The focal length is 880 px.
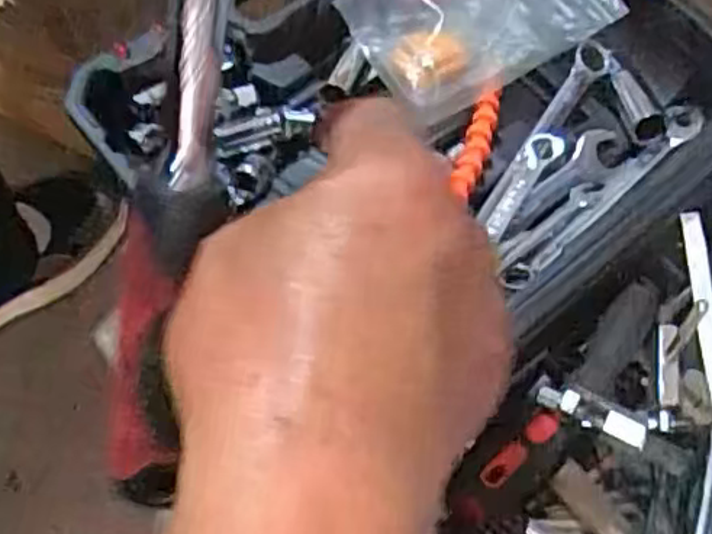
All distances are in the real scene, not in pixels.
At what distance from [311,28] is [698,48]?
0.239 m

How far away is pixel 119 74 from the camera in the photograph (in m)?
0.525

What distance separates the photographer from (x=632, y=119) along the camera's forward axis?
1.748ft

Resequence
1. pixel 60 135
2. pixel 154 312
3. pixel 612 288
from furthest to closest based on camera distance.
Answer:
pixel 60 135 → pixel 612 288 → pixel 154 312

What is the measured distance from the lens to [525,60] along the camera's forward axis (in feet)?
1.745

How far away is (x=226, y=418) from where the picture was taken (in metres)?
0.178

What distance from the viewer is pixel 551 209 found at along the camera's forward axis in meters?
0.520

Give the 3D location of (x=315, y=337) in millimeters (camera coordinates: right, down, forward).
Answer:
(-8, 15, 184)

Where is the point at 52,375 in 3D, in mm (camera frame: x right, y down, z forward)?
(-249, 88, 733)

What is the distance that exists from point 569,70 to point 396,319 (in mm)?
390

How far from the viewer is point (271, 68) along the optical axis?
534 millimetres

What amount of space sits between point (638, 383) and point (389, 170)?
0.332 meters

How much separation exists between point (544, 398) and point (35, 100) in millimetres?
467

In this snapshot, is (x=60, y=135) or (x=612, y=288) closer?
(x=612, y=288)

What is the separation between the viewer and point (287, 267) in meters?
0.193

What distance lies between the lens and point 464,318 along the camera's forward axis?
0.204 meters

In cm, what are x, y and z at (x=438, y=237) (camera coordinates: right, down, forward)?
(1.9, -0.7, 20.3)

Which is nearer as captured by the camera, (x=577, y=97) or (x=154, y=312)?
(x=154, y=312)

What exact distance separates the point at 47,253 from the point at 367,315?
0.570 meters

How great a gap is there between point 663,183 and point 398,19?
186mm

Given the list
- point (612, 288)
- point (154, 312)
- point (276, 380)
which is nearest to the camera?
point (276, 380)

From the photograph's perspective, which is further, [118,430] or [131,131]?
[118,430]

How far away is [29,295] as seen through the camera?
714mm
